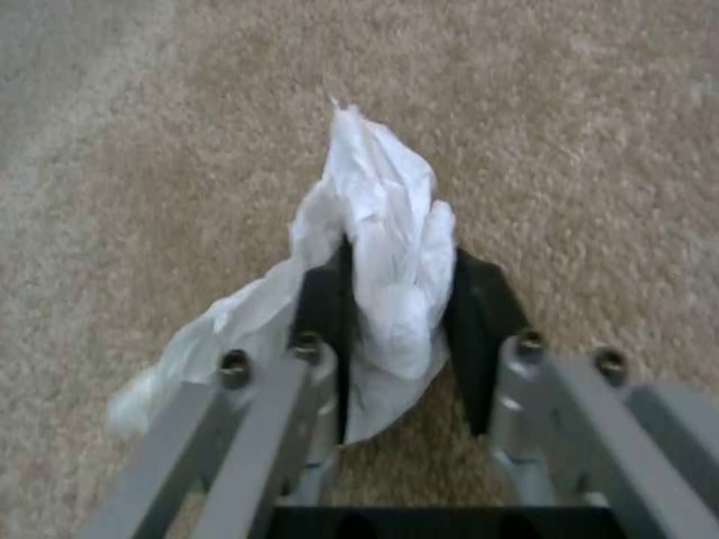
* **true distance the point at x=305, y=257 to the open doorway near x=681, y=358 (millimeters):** No open doorway visible
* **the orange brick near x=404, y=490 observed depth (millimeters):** Orange brick not found
* **the point at x=246, y=217 vs the crumpled white tissue near x=389, y=246 closest:** crumpled white tissue near x=389, y=246
